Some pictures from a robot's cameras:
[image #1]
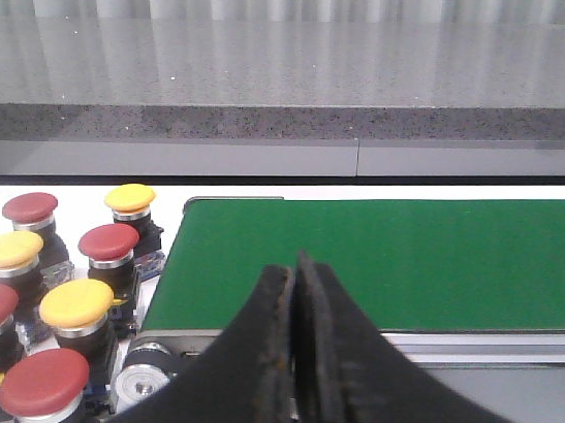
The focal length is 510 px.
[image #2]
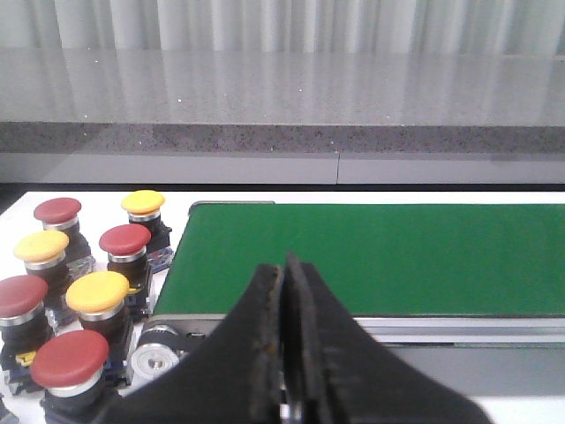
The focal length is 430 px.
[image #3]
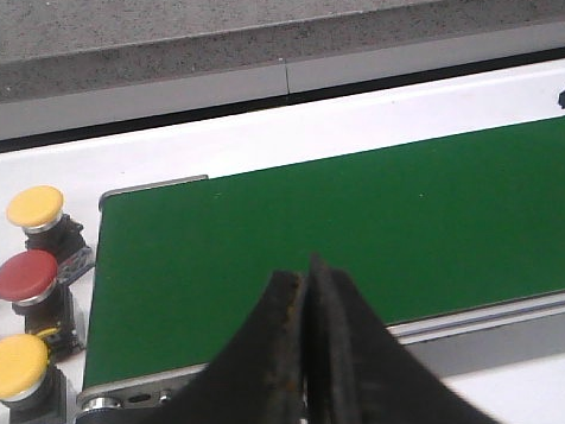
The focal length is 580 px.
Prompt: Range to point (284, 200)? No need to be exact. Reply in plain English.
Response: Its depth is about 0.41 metres.

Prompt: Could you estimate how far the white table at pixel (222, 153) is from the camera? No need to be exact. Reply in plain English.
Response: Its depth is about 0.55 metres.

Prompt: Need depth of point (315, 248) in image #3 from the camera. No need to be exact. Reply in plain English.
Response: Roughly 0.37 metres.

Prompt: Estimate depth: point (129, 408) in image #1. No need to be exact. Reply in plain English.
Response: Somewhere near 0.06 metres.

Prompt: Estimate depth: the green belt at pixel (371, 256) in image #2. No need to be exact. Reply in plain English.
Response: Depth: 0.33 metres.

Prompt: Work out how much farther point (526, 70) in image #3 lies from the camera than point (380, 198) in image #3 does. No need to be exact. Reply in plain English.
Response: Looks like 0.20 metres.

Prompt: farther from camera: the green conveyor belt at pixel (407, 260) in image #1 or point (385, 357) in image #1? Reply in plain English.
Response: Farther: the green conveyor belt at pixel (407, 260) in image #1

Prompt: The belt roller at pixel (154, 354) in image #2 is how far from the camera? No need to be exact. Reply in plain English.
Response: I'd estimate 0.25 metres.

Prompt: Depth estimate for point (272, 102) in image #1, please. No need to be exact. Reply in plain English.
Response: It's about 0.55 metres away.

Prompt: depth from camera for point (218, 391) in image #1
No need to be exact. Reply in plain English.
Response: Point (218, 391) in image #1 sits about 0.07 metres away.

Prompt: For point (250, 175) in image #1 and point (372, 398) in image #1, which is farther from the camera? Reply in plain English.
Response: I think point (250, 175) in image #1.

